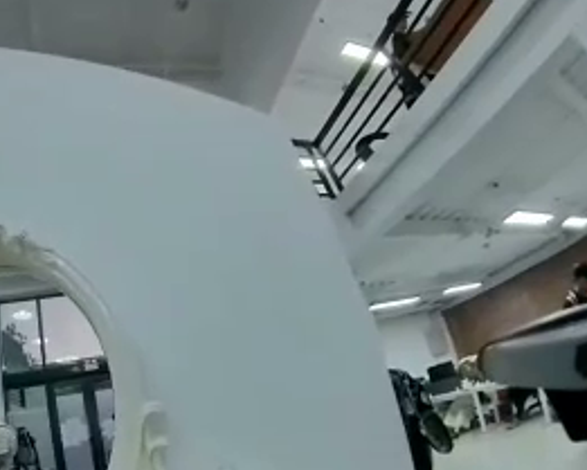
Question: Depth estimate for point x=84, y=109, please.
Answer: Roughly 90 cm

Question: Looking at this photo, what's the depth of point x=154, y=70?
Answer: Roughly 490 cm

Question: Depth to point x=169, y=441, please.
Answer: Roughly 53 cm

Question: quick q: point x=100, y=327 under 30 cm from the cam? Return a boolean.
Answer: False

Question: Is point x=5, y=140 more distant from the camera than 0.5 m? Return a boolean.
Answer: True

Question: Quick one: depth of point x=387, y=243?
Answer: Roughly 386 cm

